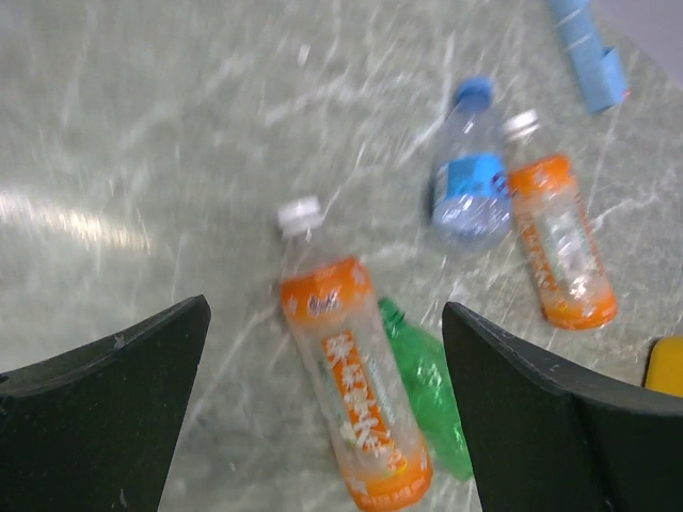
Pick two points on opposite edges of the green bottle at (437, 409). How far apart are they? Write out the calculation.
True size ~ 12.9 cm
Edges: (409, 325), (461, 479)
Apparent size = sqrt((461 - 409)**2 + (479 - 325)**2) = 163 px
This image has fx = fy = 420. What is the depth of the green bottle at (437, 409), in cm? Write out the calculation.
Depth = focal length * true size / apparent size = 420 * 12.9 / 163 = 33.2 cm
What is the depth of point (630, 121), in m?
0.56
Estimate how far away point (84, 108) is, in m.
0.26
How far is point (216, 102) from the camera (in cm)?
29.9
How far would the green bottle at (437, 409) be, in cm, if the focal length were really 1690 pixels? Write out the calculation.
Depth = focal length * true size / apparent size = 1690 * 12.9 / 163 = 133.7 cm
